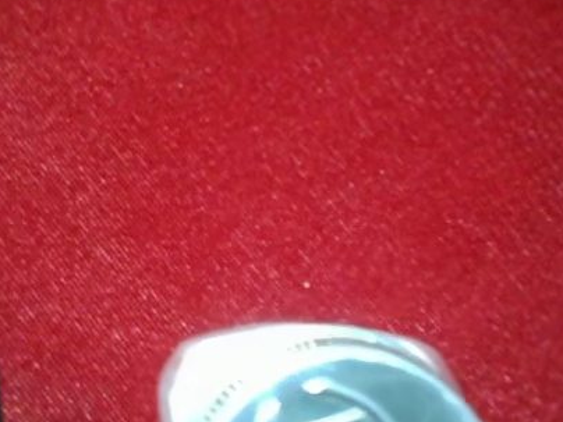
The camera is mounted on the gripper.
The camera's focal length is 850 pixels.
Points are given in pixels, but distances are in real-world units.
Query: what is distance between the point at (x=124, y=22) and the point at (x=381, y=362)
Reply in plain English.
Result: Straight line: 11.2 cm.
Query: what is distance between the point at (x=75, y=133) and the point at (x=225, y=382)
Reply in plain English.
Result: Straight line: 9.3 cm.
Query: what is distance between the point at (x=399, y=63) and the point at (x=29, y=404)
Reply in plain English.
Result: Straight line: 10.0 cm.
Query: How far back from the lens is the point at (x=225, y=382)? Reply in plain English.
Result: Depth: 9.1 cm.
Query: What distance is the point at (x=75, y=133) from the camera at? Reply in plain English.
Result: Maybe 17.0 cm.
